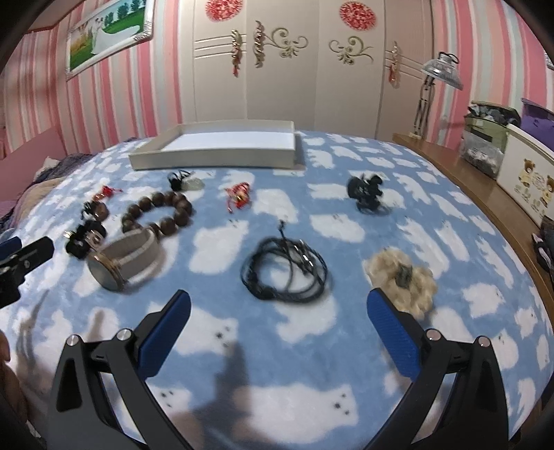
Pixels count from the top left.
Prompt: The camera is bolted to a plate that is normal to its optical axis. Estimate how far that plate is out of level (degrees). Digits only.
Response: 51

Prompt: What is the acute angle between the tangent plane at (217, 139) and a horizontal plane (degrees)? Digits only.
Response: 1

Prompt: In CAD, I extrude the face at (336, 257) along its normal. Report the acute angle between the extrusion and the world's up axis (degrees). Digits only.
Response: 0

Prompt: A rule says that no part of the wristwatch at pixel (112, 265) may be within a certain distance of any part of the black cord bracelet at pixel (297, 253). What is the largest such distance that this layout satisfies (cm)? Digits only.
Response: 7.9

